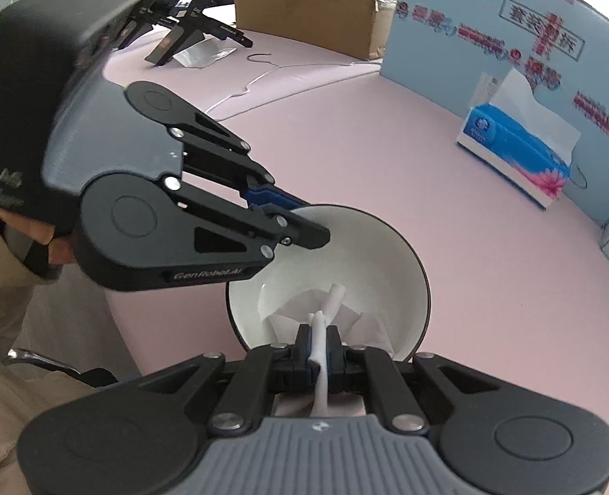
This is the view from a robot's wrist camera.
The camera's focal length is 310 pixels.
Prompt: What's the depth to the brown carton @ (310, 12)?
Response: ~53.2 cm.

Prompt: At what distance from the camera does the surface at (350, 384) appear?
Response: ~9.5 cm.

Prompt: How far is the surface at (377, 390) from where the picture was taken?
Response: ~6.9 cm.

